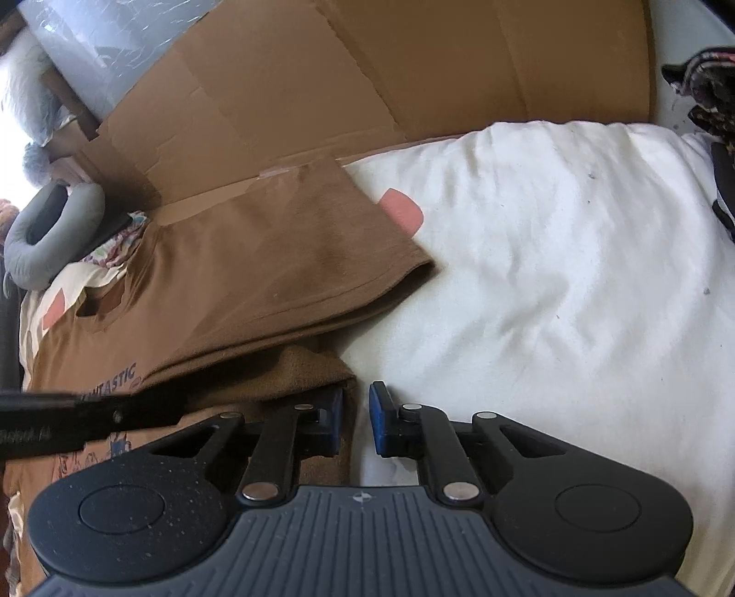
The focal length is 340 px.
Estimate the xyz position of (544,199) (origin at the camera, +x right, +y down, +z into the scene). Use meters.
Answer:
(0.099, -0.059, 0.163)

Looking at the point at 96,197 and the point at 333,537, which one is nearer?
the point at 333,537

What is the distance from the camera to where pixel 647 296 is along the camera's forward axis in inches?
4.43

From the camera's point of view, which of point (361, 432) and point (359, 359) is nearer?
point (361, 432)

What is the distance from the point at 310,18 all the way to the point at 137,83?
1.006ft

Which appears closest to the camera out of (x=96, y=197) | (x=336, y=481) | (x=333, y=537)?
(x=333, y=537)

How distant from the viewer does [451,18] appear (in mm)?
170

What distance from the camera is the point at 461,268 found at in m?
0.169

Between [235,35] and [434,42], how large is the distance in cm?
19.7

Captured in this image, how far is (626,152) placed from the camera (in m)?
0.150

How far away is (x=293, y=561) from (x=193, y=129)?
19.42 inches

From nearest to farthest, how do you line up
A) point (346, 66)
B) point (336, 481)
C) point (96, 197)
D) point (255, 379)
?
point (336, 481), point (255, 379), point (346, 66), point (96, 197)

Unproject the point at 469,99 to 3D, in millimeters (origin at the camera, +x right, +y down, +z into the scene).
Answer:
(86, -168, 232)

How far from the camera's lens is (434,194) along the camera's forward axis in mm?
208

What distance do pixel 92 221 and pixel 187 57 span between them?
1.237 ft

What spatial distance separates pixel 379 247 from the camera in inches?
7.79

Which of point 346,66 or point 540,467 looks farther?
point 346,66

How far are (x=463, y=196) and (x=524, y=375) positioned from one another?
117 mm

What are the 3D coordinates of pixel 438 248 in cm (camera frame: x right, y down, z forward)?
(4.1, -3.2, 18.3)

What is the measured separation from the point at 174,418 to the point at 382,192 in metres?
0.195

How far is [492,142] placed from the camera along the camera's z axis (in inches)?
8.20

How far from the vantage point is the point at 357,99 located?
0.271m

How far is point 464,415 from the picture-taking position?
0.424 feet
